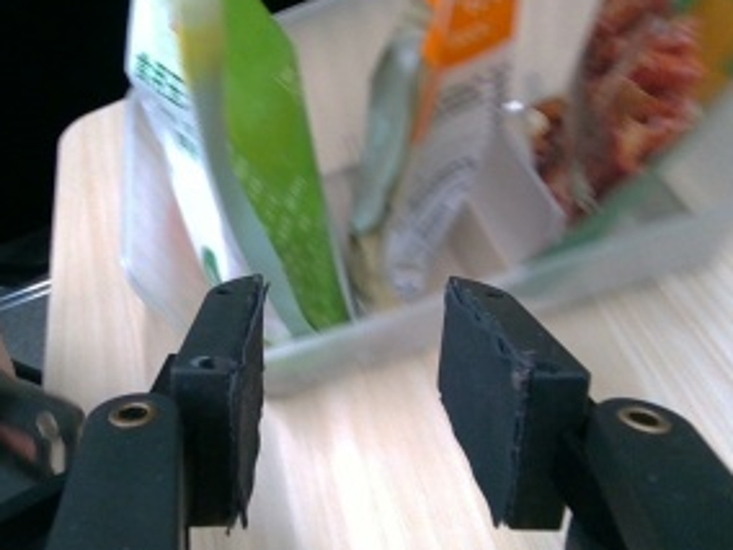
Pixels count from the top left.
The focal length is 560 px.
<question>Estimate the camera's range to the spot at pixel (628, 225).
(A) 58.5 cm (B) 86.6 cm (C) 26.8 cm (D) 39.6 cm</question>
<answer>C</answer>
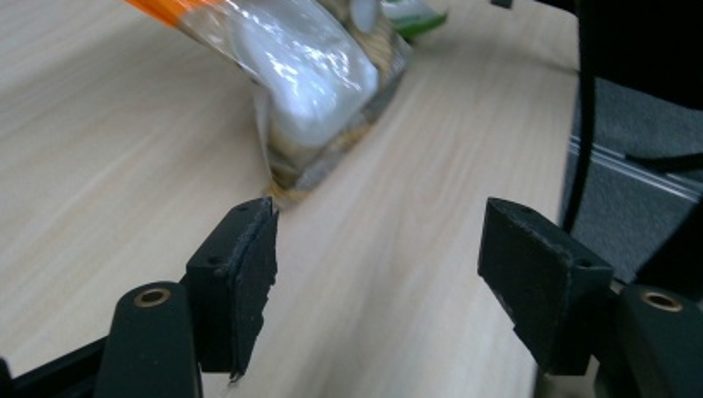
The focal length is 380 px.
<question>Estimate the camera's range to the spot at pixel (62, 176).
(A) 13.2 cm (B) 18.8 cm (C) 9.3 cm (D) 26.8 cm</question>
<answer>B</answer>
